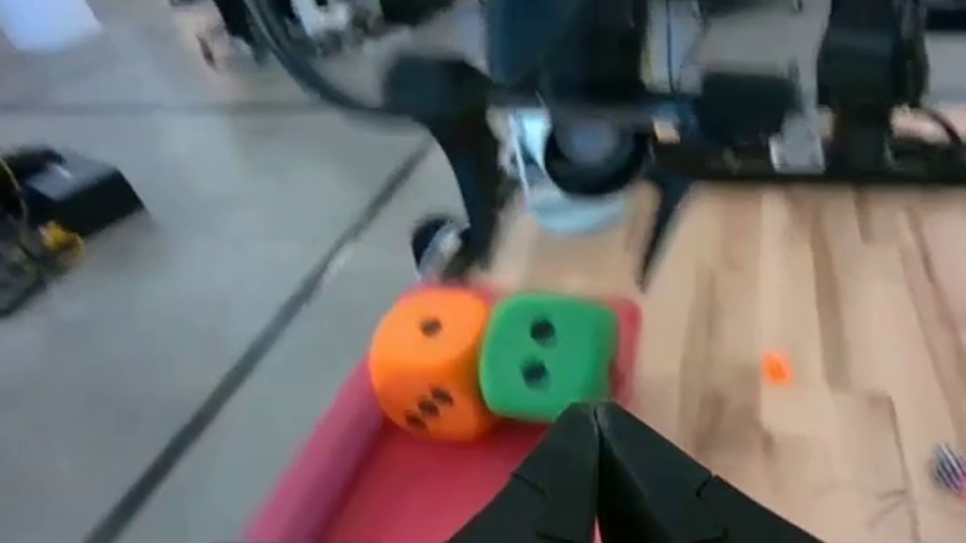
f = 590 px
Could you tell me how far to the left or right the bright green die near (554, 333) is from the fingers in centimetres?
Left by 0.2 centimeters.
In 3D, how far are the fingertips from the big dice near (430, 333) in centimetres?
30.6 centimeters.
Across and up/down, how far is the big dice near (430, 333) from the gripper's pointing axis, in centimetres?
Left by 8.7 centimeters, down by 9.0 centimeters.
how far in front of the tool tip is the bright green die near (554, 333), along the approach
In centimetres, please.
25.8 centimeters.
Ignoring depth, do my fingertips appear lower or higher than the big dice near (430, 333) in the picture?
Lower.
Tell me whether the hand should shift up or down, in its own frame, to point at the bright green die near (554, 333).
Down.
